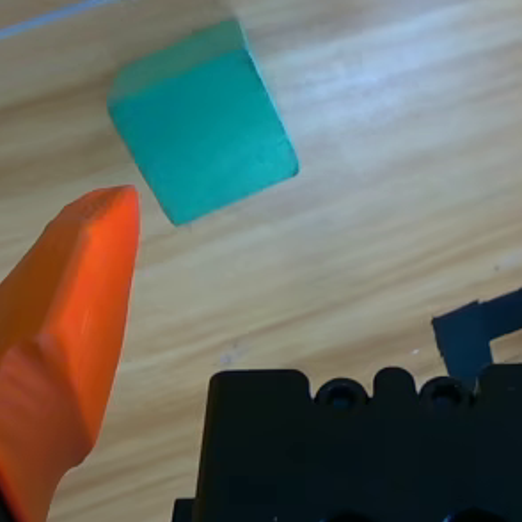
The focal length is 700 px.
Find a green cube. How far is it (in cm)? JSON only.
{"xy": [205, 121], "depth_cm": 18.7}
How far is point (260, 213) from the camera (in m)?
0.246
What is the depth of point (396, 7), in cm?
22.5
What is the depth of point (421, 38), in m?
0.230
